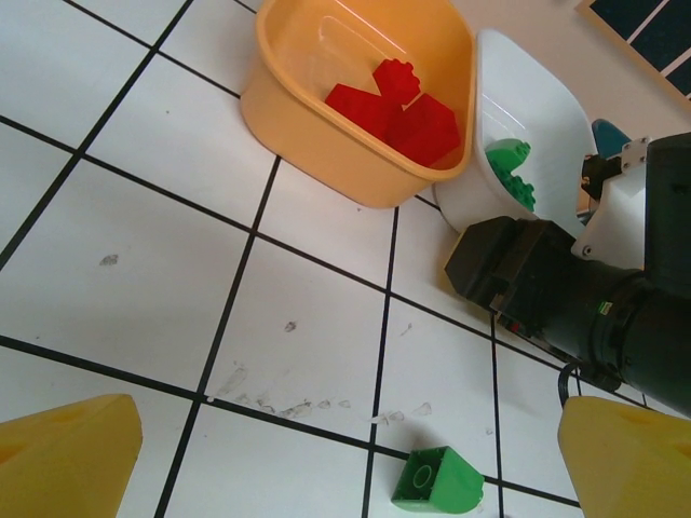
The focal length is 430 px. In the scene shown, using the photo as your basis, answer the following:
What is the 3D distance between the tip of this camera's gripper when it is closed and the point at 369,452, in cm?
15.9

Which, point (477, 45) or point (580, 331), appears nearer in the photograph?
point (580, 331)

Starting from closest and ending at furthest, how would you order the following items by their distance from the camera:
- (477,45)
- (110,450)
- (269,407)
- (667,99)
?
(110,450) < (269,407) < (477,45) < (667,99)

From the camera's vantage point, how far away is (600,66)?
536 millimetres

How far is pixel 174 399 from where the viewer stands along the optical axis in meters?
0.196

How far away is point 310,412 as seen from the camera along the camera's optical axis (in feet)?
0.746

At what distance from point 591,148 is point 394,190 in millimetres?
272

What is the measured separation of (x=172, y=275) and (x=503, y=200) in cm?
22.5

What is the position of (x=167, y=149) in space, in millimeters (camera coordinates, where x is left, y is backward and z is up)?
(104, -251, 66)

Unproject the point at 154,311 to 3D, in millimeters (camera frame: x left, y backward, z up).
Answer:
(92, -208, -24)

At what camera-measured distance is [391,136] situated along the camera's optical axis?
32.1cm

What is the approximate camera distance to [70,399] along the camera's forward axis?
17.6cm

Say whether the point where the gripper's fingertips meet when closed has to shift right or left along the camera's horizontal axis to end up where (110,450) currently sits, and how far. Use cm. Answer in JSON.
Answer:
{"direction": "left", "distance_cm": 4.7}

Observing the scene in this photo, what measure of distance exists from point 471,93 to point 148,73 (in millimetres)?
236

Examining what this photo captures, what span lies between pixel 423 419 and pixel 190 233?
178mm

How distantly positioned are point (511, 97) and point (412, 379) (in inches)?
14.25

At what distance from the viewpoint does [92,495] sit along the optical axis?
0.078 m

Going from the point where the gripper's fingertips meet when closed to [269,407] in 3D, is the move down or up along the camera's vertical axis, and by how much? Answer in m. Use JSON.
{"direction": "down", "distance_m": 0.040}

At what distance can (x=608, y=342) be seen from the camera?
0.206 m

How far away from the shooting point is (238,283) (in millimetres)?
238

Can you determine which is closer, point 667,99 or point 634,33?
point 634,33

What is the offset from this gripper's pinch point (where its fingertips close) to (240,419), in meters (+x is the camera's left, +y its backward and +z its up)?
(0.052, -0.114, -0.043)

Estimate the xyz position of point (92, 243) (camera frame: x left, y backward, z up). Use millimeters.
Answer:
(122, -206, 9)

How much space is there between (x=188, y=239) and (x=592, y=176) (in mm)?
246

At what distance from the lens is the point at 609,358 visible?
0.207 m

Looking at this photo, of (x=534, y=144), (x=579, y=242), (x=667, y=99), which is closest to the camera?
(x=579, y=242)

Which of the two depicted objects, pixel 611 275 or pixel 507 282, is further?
pixel 507 282
